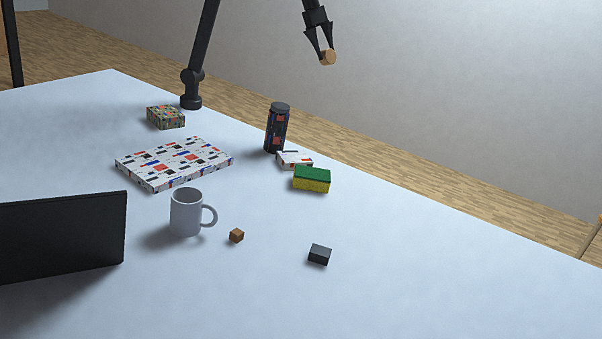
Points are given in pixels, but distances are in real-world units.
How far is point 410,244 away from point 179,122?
30.55 inches

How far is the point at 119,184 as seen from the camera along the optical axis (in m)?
1.027

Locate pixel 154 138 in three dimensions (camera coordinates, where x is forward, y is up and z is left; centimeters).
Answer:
(125.5, 9.1, 42.8)

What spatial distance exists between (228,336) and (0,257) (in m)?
0.375

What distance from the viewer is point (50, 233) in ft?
2.193

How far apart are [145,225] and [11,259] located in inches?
10.59

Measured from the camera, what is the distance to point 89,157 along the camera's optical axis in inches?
43.45

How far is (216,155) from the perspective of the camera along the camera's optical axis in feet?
3.906

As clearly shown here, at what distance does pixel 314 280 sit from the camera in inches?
34.12

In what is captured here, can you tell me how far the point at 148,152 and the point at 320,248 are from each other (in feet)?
1.770

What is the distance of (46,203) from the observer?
616mm

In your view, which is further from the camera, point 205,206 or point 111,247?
point 205,206

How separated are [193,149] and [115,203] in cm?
53.4

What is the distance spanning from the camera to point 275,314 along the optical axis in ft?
2.541

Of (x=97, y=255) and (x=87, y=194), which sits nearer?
(x=87, y=194)

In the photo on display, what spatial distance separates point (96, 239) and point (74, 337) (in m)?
0.154

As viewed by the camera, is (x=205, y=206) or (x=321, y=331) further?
(x=205, y=206)

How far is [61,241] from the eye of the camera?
0.693m

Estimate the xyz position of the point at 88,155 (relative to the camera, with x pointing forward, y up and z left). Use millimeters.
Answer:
(1111, 36, 549)

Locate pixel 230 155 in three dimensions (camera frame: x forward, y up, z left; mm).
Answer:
(1249, 40, 204)

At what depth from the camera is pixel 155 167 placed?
108.2cm

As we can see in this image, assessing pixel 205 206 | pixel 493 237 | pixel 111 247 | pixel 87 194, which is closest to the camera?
pixel 87 194

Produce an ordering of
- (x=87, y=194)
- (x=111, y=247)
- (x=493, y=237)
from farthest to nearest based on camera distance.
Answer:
1. (x=493, y=237)
2. (x=111, y=247)
3. (x=87, y=194)
